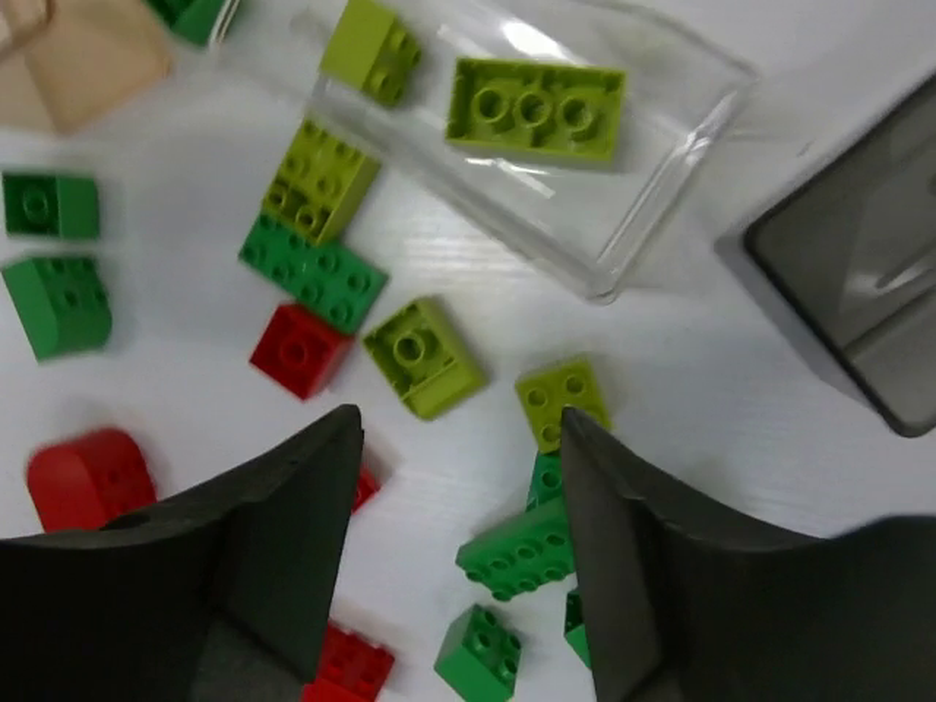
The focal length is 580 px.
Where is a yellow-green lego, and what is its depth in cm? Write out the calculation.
Pixel: (372, 54)
Edges: (333, 32), (412, 68)
Span in pixels = sqrt((412 - 333)^2 + (68 - 32)^2) = 87 px
Physical span: about 3.2 cm
Distance from the camera = focal length * physical span / span in pixels = 580 * 3.2 / 87 = 21.3 cm
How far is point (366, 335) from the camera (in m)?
0.24
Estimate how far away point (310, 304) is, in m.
0.26
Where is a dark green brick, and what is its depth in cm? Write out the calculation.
Pixel: (60, 296)
Edges: (45, 257), (76, 351)
Span in pixels = sqrt((76 - 45)^2 + (351 - 257)^2) = 99 px
Physical span: about 4.5 cm
Distance from the camera = focal length * physical span / span in pixels = 580 * 4.5 / 99 = 26.4 cm
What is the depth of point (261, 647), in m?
0.08
